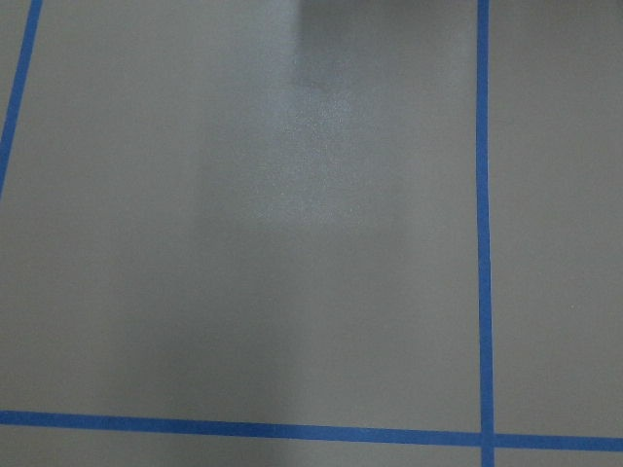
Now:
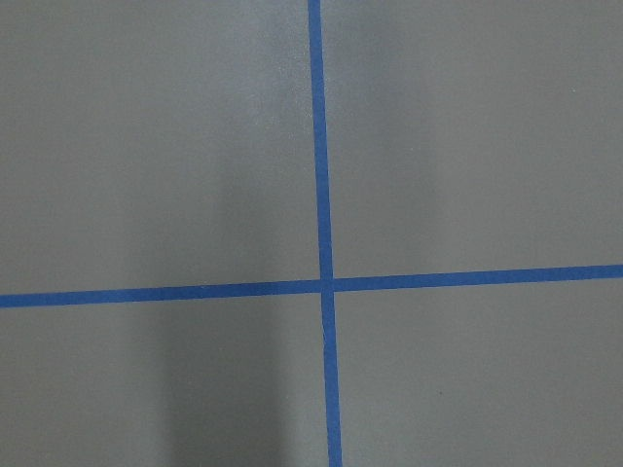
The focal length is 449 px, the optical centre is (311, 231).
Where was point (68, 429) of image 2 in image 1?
out of view
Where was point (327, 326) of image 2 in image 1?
out of view
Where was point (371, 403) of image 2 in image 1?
out of view
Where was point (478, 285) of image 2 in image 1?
out of view
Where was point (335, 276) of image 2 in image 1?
[495, 432]
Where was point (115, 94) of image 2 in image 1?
[285, 220]
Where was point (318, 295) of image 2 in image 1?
[478, 449]
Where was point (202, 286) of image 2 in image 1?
[359, 428]
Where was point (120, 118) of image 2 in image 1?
[288, 244]
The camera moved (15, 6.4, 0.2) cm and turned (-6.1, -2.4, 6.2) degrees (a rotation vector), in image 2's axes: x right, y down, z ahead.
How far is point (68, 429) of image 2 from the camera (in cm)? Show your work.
Match in image 1: out of view, so can't triangulate
Estimated depth: about 34.5 cm
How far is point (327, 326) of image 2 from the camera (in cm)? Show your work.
Match in image 1: out of view, so can't triangulate
Estimated depth: about 34.6 cm
